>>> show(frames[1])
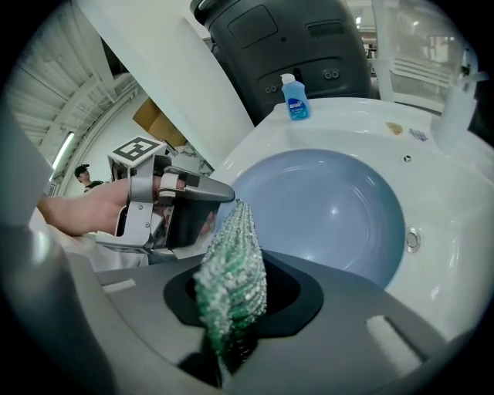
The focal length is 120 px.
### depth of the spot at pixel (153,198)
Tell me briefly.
Maybe 109 millimetres.

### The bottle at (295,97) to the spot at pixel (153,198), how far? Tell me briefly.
roughly 324 millimetres

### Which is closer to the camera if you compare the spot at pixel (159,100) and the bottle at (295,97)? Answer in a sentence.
It looks like the bottle at (295,97) is nearer.

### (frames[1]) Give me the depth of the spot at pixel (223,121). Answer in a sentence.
The camera is 414 millimetres from the spot at pixel (223,121).

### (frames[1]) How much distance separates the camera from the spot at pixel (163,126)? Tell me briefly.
Close to 1085 millimetres.

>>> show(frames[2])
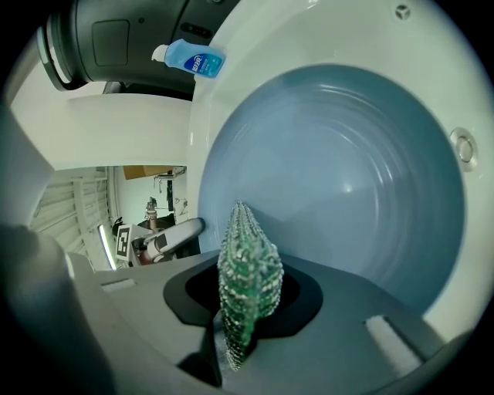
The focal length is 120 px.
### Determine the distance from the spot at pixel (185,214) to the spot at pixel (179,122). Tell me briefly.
About 533 millimetres, straight-line.

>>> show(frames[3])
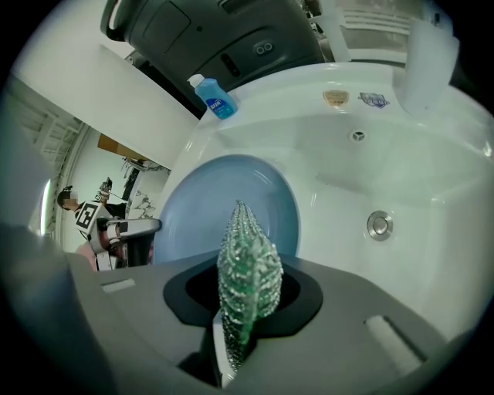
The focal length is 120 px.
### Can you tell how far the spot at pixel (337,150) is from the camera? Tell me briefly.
Estimated at 154 millimetres.

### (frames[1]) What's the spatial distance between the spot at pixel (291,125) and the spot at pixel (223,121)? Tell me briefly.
About 280 millimetres, straight-line.

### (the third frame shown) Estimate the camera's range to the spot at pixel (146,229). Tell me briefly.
164 millimetres from the camera.

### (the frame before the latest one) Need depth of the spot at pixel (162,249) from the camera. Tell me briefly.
134 millimetres, roughly.

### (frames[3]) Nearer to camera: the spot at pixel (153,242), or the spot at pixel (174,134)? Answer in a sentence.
The spot at pixel (153,242) is in front.

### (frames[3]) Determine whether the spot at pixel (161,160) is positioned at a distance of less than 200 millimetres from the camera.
No.

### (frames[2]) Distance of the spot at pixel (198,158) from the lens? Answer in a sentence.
The spot at pixel (198,158) sits about 201 millimetres away.

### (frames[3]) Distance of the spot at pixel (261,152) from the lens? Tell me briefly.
Close to 231 millimetres.

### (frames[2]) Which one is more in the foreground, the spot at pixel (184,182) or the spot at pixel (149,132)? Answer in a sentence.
I'd say the spot at pixel (149,132).

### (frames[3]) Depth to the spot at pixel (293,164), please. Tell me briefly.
Estimated at 207 millimetres.

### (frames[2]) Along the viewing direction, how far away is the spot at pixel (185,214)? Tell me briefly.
Somewhere near 678 millimetres.

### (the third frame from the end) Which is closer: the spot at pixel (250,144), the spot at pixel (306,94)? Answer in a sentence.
The spot at pixel (250,144) is nearer.

